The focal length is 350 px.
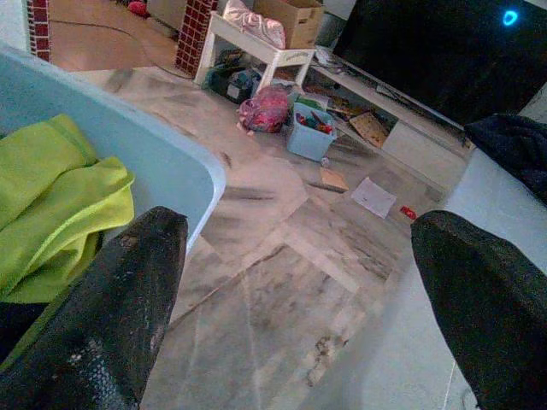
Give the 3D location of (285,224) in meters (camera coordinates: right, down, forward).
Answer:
(0.044, 0.087, 1.354)

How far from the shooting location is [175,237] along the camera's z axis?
9.0 cm

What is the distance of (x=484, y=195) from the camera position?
29.9cm

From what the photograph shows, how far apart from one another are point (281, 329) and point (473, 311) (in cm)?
98.9

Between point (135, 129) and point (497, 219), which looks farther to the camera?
point (135, 129)

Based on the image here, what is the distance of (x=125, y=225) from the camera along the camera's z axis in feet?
1.085

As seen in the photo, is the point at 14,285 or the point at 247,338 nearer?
the point at 14,285

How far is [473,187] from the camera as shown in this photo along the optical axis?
301 millimetres

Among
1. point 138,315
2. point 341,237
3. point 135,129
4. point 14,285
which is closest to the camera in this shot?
point 138,315

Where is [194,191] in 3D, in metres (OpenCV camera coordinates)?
(-0.088, -0.012, 0.381)

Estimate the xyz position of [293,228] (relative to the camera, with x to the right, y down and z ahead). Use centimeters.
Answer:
(7.8, 10.3, 135.1)

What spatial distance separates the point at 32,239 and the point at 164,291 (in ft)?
0.773

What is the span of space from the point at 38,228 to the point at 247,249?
36.81 inches

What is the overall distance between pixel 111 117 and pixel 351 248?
115.5 cm

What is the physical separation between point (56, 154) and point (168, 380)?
0.671m

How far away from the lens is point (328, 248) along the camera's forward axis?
4.374 feet

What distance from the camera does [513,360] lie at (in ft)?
0.213

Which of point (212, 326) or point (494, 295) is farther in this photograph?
point (212, 326)

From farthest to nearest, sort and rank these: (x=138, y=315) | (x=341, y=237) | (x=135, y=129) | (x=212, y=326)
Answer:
(x=341, y=237)
(x=212, y=326)
(x=135, y=129)
(x=138, y=315)

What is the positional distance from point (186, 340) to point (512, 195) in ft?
2.633

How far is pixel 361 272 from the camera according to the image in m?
1.305

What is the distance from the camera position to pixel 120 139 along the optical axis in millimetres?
383

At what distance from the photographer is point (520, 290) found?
64 mm
